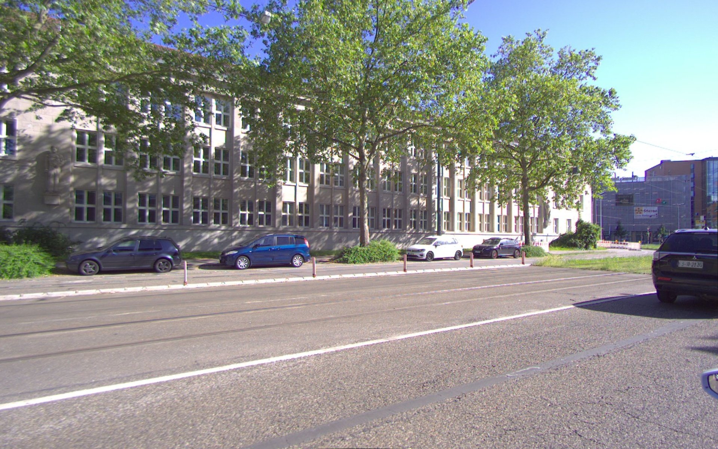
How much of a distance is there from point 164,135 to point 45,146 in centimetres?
935

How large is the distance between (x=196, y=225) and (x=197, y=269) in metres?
10.2

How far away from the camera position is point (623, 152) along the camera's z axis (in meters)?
29.4

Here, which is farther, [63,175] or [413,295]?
[63,175]

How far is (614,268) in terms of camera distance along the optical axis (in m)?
16.5

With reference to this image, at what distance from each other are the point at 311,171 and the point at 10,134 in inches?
790

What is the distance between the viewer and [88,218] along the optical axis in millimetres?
22916

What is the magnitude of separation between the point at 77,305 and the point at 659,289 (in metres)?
12.3

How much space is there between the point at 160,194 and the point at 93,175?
3.79 m

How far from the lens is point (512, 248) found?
28.6 metres

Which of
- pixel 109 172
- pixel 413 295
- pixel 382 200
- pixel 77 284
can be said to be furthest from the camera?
pixel 382 200

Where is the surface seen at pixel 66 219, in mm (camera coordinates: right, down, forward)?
(-17643, -436, 22004)

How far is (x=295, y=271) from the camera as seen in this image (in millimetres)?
15934

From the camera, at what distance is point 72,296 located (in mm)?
9003

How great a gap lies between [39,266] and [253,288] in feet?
32.5

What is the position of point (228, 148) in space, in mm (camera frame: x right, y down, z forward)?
(-9886, -5583, 27313)

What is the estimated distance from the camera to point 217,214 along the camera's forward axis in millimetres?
31926

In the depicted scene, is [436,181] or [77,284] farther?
[436,181]

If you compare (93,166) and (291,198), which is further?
(291,198)

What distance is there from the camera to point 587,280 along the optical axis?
12665mm

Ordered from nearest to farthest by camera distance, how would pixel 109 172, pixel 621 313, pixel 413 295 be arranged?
1. pixel 621 313
2. pixel 413 295
3. pixel 109 172

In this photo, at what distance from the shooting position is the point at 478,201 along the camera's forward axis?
42.4 m

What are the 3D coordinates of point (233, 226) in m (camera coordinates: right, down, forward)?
(-9.44, -0.02, 27.11)
